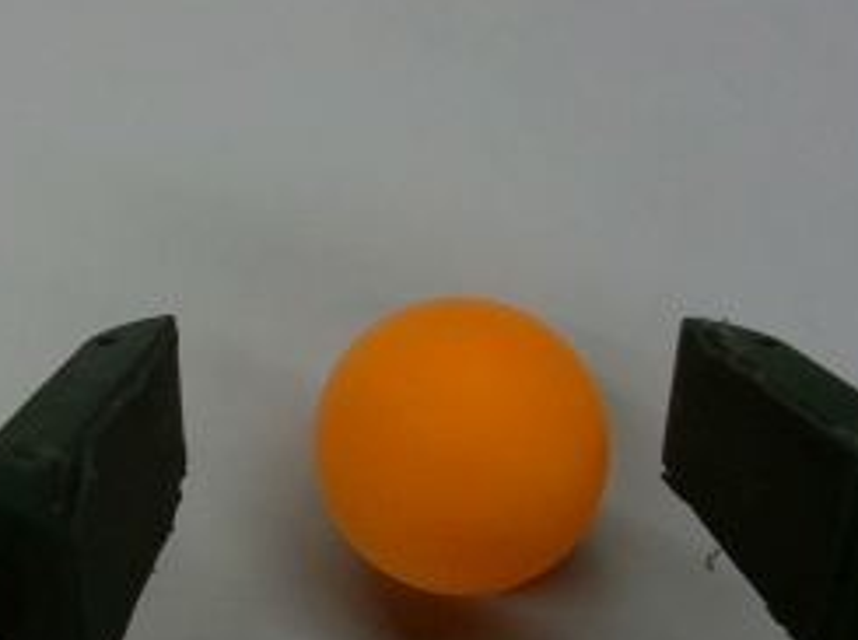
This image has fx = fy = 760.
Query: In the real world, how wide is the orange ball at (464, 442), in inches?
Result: roughly 1.5 in
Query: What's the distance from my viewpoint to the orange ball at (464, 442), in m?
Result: roughly 0.093 m
